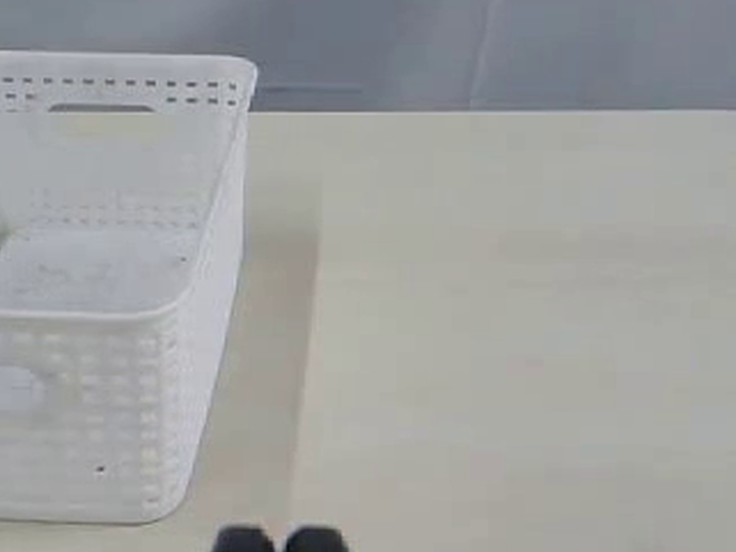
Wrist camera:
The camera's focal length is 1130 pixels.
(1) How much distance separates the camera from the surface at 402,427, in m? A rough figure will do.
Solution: 0.43
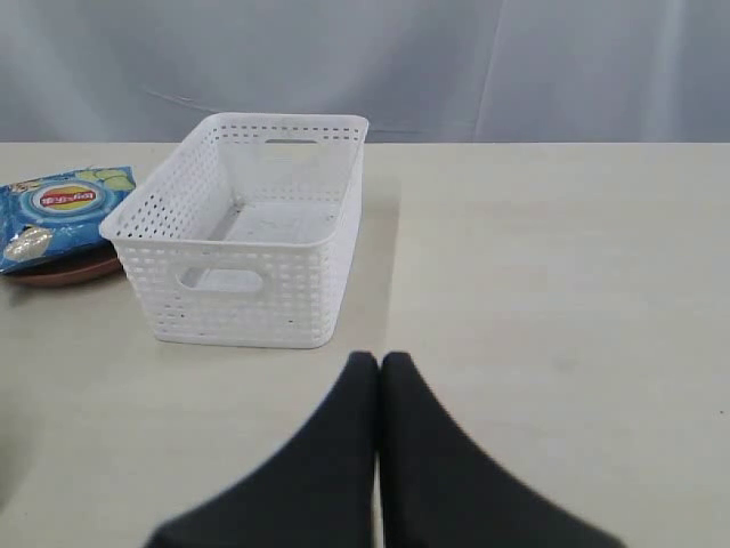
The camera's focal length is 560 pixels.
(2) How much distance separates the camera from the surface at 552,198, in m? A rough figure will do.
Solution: 0.55
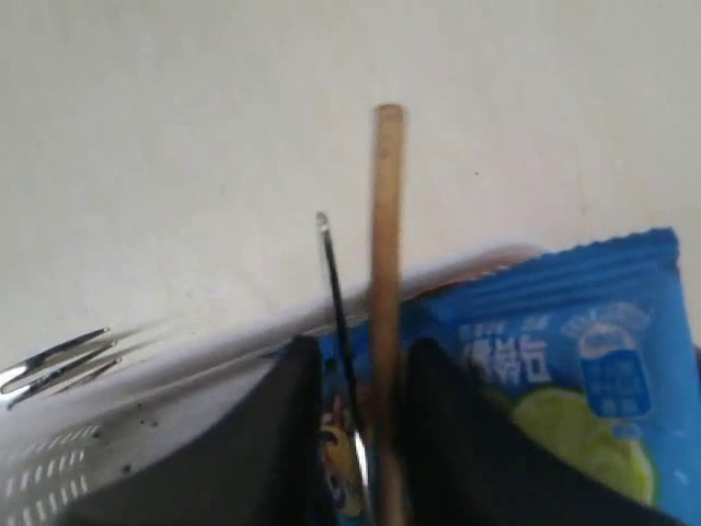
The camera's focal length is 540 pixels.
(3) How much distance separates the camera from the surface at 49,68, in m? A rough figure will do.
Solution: 0.20
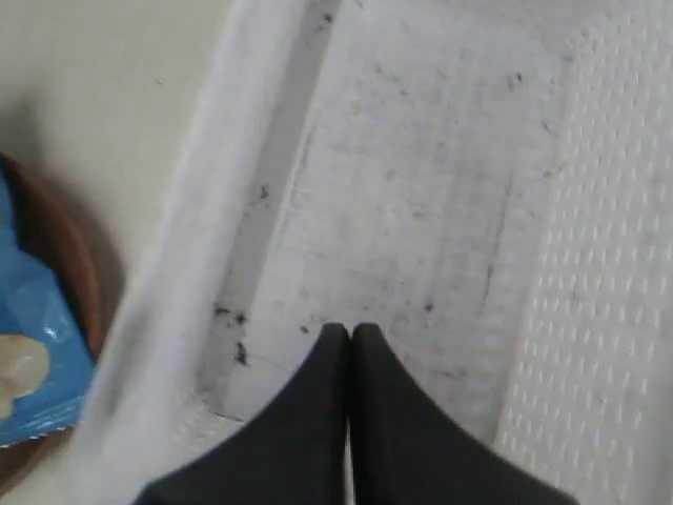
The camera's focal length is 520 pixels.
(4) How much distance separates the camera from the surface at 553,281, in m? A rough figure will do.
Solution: 0.21
